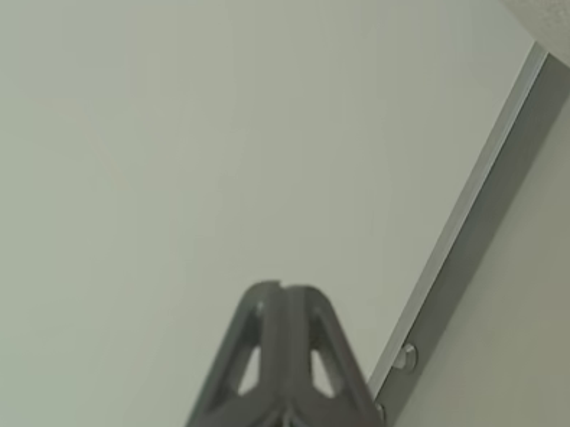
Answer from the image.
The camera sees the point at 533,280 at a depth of 791 mm.
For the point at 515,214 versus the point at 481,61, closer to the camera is the point at 481,61.
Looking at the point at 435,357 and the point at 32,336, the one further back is the point at 435,357.
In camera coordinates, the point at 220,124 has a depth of 690 mm.
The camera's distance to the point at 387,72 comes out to 697 mm.
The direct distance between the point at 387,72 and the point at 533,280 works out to 292 mm.
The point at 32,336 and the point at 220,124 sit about 305 mm from each other.
